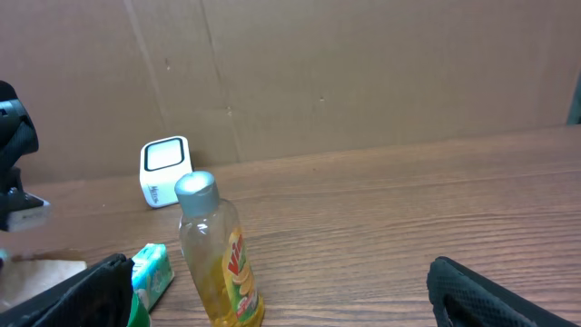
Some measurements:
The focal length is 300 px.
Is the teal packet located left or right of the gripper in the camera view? Left.
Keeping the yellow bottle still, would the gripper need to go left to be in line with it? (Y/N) Y.
